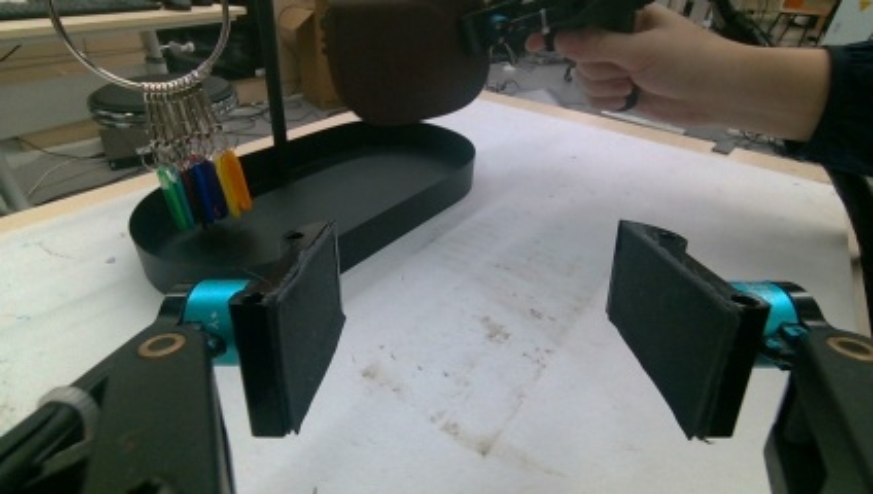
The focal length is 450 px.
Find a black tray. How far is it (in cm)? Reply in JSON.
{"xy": [367, 178], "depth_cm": 42.0}
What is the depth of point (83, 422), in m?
0.060
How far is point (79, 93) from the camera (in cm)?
143.9
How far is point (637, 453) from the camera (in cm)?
19.9
